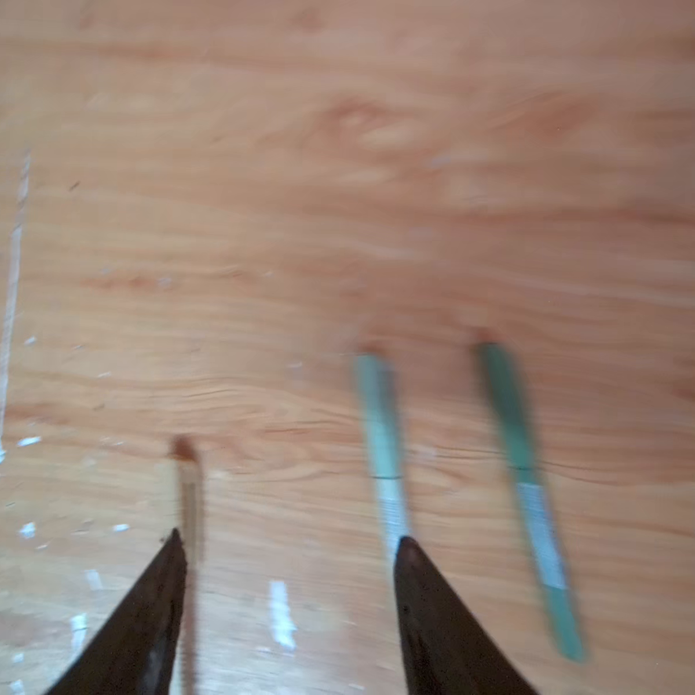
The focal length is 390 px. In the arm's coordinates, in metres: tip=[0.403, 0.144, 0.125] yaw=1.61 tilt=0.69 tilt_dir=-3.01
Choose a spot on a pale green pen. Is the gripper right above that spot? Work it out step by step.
Pale green pen: pixel (381, 433)
Where the gripper would land: (302, 488)
Error right in the picture ≈ 0.040 m
Error up in the picture ≈ 0.026 m
Picture right, in the arm's axes = (cos(yaw), sin(yaw)) = (cos(1.61), sin(1.61)) = (-0.039, 0.999)
Picture up, in the arm's axes = (-sin(yaw), cos(yaw)) = (-0.999, -0.039)
Move = error right * picture right + error up * picture up = 0.040 * (-0.039, 0.999) + 0.026 * (-0.999, -0.039) = (-0.028, 0.039) m
Goal = tip + move = (0.403, 0.144) + (-0.028, 0.039) = (0.375, 0.183) m
Length of the move = sqrt((-0.028)^2 + 0.039^2) = 0.048 m
Lined up (within 0.02 m)? 0.048 >= 0.02, so no
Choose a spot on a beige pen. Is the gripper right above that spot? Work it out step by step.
Beige pen: pixel (190, 500)
Where the gripper would land: (302, 488)
Error right in the picture ≈ -0.059 m
Error up in the picture ≈ -0.005 m
Picture right, in the arm's axes = (cos(yaw), sin(yaw)) = (cos(1.61), sin(1.61)) = (-0.039, 0.999)
Picture up, in the arm's axes = (-sin(yaw), cos(yaw)) = (-0.999, -0.039)
Move = error right * picture right + error up * picture up = -0.059 * (-0.039, 0.999) + (-0.005) * (-0.999, -0.039) = (0.007, -0.059) m
Goal = tip + move = (0.403, 0.144) + (0.007, -0.059) = (0.410, 0.085) m
Length of the move = sqrt(0.007^2 + (-0.059)^2) = 0.059 m
Lined up (within 0.02 m)? 0.059 >= 0.02, so no
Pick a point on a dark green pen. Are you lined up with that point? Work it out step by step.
Dark green pen: pixel (517, 433)
Where the gripper would land: (302, 488)
Error right in the picture ≈ 0.107 m
Error up in the picture ≈ 0.026 m
Picture right, in the arm's axes = (cos(yaw), sin(yaw)) = (cos(1.61), sin(1.61)) = (-0.039, 0.999)
Picture up, in the arm's axes = (-sin(yaw), cos(yaw)) = (-0.999, -0.039)
Move = error right * picture right + error up * picture up = 0.107 * (-0.039, 0.999) + 0.026 * (-0.999, -0.039) = (-0.030, 0.106) m
Goal = tip + move = (0.403, 0.144) + (-0.030, 0.106) = (0.373, 0.250) m
Length of the move = sqrt((-0.030)^2 + 0.106^2) = 0.110 m
Lined up (within 0.02 m)? 0.110 >= 0.02, so no
